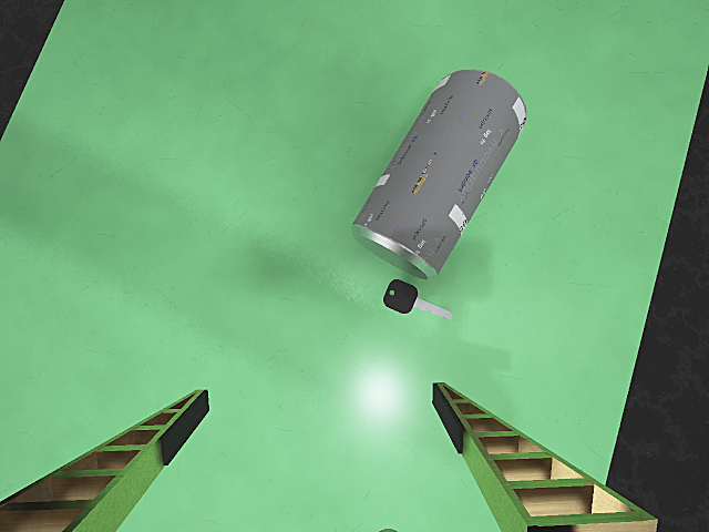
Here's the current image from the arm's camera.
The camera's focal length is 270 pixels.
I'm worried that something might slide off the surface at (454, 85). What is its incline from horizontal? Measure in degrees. 34 deg
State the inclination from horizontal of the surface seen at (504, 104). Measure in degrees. 23 deg
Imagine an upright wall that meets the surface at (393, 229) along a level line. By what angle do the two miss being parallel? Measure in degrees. 82 deg
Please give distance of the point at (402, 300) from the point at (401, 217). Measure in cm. 8 centimetres
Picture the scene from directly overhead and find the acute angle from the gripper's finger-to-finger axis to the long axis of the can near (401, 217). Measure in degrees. 58 deg
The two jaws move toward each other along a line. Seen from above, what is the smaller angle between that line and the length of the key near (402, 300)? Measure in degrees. 25 deg
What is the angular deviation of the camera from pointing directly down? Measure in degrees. 8 deg
